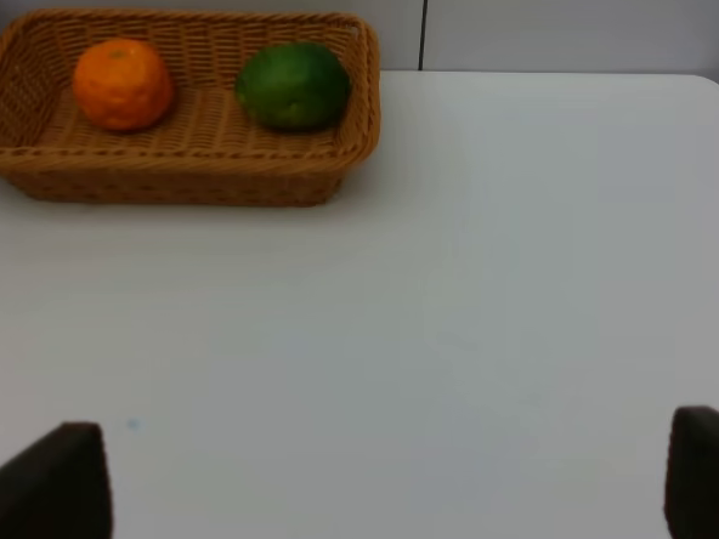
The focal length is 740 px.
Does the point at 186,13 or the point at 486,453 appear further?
the point at 186,13

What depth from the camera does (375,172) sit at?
0.572m

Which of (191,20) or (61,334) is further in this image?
(191,20)

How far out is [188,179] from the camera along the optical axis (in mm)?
506

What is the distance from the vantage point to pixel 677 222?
1.761 ft

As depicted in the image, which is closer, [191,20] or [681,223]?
[681,223]

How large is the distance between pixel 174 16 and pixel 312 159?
22.4cm

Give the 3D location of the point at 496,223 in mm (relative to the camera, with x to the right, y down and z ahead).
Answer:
(99, -33, 536)

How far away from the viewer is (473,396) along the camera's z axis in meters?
0.438

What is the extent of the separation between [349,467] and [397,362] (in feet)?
0.247

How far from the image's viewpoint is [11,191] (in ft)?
1.808

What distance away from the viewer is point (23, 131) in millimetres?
581

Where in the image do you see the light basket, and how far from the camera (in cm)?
(184, 176), 50.2 cm

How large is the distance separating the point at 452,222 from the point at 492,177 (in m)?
0.060

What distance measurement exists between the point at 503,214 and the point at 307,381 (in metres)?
0.200

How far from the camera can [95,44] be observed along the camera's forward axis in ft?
2.070

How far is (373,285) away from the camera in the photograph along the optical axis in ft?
1.624

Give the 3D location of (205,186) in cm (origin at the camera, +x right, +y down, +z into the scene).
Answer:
(-10.6, -5.8, 51.5)
